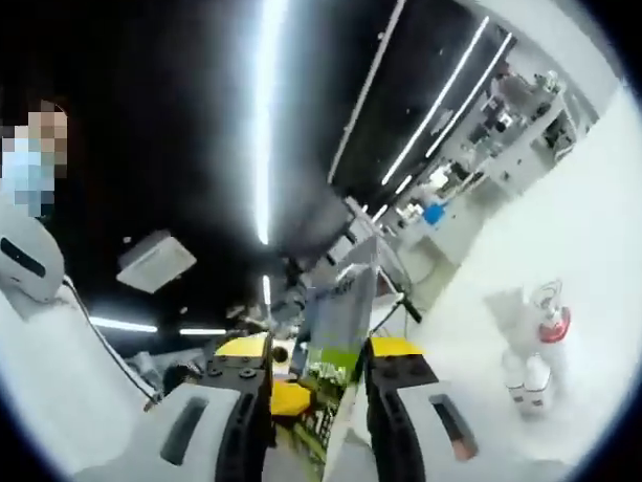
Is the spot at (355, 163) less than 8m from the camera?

yes

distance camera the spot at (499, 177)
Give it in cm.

approximately 150.8cm

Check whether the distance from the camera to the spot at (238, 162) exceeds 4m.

no

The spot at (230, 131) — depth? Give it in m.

approximately 2.067m

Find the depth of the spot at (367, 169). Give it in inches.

approximately 173.9in

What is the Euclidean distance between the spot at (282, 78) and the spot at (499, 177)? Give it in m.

approximately 2.496m

